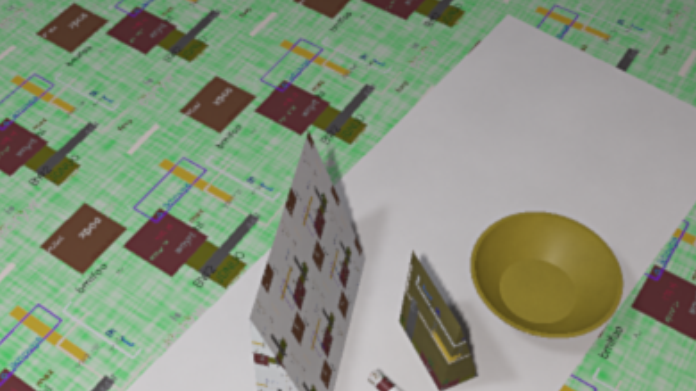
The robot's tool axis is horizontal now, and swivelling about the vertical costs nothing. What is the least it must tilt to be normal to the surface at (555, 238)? 42 degrees
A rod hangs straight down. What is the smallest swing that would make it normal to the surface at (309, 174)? 71 degrees
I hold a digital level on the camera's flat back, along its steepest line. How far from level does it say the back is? 38 degrees
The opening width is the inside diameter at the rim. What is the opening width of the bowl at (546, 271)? 0.10 m
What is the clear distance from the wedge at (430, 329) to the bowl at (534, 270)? 0.03 m
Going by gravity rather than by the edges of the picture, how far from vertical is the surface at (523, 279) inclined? 90 degrees
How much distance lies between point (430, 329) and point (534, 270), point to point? 0.12 m
